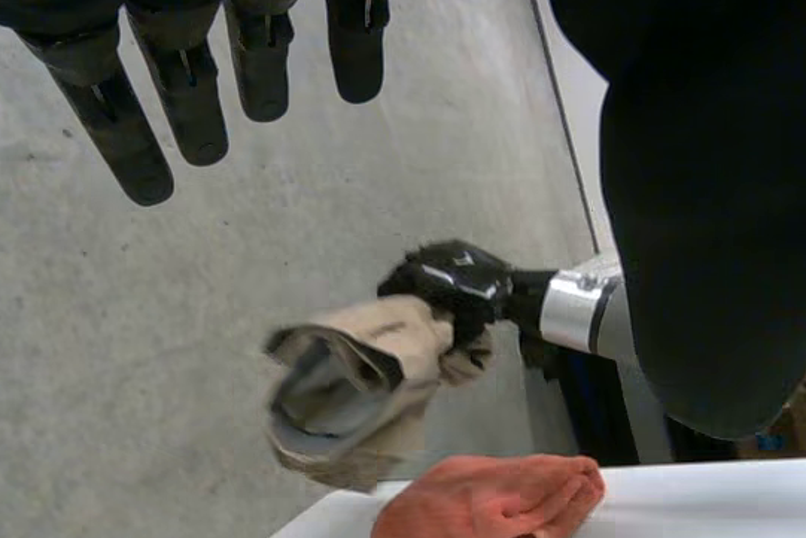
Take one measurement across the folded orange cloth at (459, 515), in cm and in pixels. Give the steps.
Real span ≈ 22.7 cm
Opposite edges: (377, 515), (587, 515)
Span in the image = 587 - 377 = 210 px
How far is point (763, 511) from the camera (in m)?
0.543
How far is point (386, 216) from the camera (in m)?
1.278
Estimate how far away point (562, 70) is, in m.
2.630
